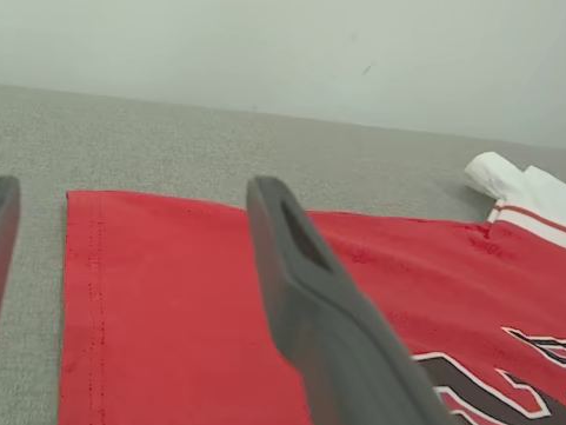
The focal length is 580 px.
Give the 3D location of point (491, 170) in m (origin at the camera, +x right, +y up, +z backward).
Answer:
(0.131, 0.029, -0.421)

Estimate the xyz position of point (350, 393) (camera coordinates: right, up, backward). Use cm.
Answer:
(0.7, -2.0, -7.3)

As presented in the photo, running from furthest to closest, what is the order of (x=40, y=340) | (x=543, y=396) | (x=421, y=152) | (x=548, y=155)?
(x=548, y=155)
(x=421, y=152)
(x=543, y=396)
(x=40, y=340)

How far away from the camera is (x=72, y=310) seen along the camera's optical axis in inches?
9.59

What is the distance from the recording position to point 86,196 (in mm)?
293

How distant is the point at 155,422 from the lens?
220 millimetres

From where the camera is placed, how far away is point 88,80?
574 mm

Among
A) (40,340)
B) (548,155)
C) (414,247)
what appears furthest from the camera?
(548,155)

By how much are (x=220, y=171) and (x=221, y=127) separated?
0.07 m

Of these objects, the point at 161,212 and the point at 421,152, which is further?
the point at 421,152

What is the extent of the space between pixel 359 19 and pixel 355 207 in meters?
0.32

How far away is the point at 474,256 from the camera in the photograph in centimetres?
37.1

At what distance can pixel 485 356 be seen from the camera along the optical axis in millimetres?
311

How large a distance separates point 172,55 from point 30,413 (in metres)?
0.45

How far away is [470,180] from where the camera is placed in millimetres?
470

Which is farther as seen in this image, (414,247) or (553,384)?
(414,247)

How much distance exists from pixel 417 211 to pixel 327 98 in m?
0.31

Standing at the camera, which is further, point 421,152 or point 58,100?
point 421,152

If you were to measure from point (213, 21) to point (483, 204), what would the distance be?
1.007ft

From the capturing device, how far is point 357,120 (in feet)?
2.34

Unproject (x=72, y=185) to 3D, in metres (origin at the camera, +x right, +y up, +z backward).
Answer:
(-0.118, 0.014, -0.313)

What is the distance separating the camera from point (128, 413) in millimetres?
220

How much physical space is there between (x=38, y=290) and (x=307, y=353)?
0.660ft
